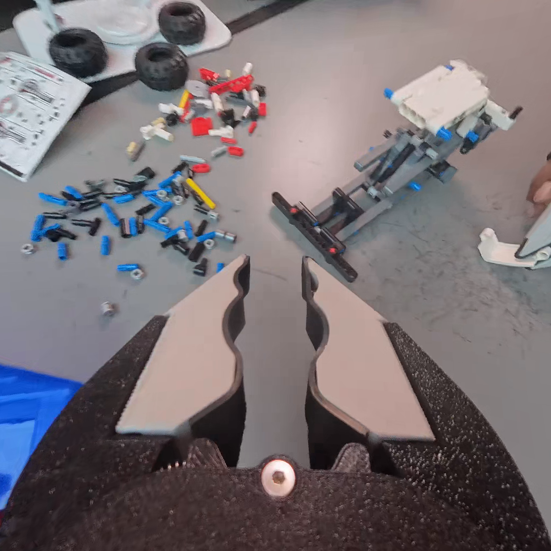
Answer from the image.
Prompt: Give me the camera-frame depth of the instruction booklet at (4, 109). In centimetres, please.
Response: About 27.7 centimetres.

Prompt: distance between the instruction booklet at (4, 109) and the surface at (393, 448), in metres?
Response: Straight line: 0.397 metres.

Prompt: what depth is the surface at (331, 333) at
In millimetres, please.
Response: That's 89 millimetres.

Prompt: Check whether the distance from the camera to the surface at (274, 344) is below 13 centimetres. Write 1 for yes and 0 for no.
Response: 0

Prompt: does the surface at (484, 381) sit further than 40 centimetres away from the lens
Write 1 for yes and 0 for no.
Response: 0

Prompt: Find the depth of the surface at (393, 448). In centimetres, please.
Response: 5.8 centimetres or so.

